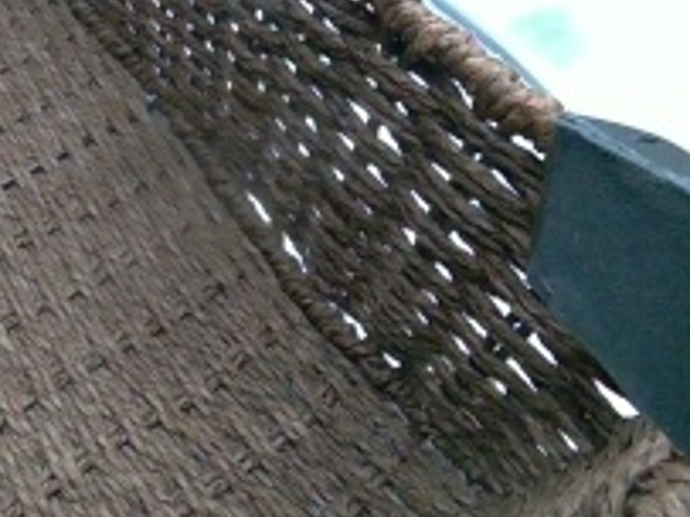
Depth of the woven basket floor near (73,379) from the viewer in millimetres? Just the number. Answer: 214
